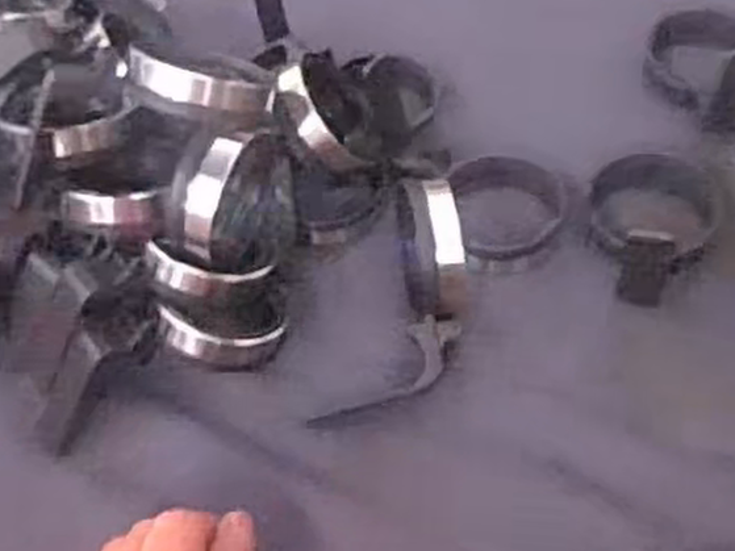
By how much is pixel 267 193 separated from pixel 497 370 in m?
0.15

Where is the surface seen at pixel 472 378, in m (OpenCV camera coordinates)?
(0.053, 0.052, 0.521)

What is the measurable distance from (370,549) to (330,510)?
2.6 centimetres

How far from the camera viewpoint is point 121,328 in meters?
0.48

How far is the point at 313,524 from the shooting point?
0.49m

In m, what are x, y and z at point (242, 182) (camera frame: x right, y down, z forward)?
(-0.064, -0.048, 0.529)

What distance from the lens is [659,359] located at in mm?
516

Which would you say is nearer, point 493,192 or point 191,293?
point 191,293

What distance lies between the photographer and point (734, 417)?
491mm

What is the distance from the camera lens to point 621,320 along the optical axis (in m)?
0.53

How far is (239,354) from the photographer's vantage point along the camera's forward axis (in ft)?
1.68

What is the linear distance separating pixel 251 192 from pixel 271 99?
0.05 metres

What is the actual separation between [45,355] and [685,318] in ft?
1.04

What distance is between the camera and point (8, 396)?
523mm

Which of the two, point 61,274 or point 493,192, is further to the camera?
point 493,192

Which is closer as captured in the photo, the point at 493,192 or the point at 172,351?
the point at 172,351

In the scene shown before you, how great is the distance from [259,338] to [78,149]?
0.13 m

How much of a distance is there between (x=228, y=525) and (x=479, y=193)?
23.6 centimetres

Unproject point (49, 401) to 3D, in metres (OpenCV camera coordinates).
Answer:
(-0.151, 0.060, 0.494)

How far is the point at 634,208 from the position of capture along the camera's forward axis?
1.789 feet

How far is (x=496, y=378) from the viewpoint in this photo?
521mm
